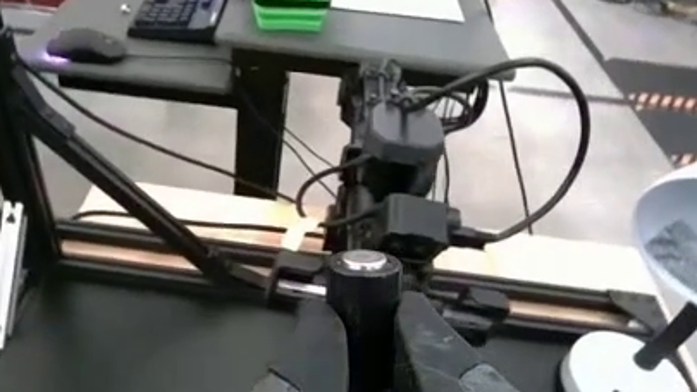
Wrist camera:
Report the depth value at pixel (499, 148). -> 2595 millimeters.
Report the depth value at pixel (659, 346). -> 610 millimeters.
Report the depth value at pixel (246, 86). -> 885 millimeters.
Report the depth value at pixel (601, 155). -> 2688 millimeters.
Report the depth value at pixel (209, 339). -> 590 millimeters.
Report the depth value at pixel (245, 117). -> 918 millimeters.
